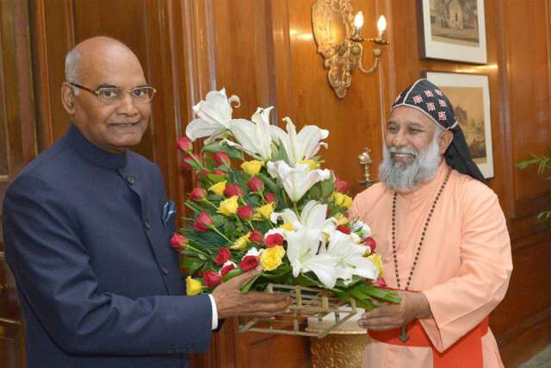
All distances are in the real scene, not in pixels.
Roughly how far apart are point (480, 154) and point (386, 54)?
1469 millimetres

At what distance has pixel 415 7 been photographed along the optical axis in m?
5.01

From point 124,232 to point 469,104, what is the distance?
405cm

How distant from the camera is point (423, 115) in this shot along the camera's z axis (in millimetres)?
2945

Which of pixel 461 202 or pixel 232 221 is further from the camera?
pixel 461 202

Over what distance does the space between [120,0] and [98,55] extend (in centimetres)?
159

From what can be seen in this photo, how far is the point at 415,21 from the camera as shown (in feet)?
16.5

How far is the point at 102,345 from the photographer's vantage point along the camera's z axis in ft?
6.27

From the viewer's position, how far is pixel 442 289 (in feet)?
8.71

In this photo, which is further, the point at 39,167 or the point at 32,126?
the point at 32,126

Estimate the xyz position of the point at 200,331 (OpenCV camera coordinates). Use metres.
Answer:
(-0.22, 0.43, 2.01)

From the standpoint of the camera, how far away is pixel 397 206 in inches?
122

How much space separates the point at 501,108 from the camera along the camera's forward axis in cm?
606

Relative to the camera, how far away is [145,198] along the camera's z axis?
7.50ft

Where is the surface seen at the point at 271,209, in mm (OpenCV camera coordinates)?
(-11, 74, 1978)

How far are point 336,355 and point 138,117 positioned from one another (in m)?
1.78

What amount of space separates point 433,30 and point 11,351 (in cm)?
358

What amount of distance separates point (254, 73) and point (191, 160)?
5.01ft

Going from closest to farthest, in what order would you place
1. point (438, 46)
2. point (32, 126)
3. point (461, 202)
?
point (461, 202)
point (32, 126)
point (438, 46)

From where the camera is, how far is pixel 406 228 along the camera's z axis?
9.82ft

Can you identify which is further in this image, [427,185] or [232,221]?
[427,185]

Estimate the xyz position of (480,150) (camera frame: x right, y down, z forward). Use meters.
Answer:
(1.68, -0.27, 5.64)

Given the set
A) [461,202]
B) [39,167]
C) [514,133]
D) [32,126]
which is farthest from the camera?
[514,133]
